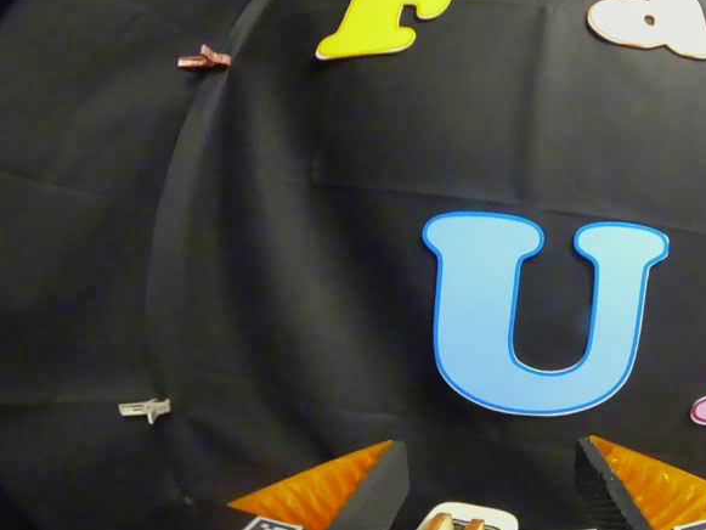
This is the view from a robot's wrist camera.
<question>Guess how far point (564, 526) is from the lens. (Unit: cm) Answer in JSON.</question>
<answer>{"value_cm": 40.5}</answer>
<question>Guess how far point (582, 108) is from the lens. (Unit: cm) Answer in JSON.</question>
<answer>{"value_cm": 44.1}</answer>
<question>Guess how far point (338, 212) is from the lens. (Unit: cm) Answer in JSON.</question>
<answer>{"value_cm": 60.5}</answer>
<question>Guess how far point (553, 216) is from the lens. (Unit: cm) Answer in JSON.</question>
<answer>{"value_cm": 46.3}</answer>
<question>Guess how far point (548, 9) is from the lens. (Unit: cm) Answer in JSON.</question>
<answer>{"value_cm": 46.4}</answer>
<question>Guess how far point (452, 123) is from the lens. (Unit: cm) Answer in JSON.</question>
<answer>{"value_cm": 53.2}</answer>
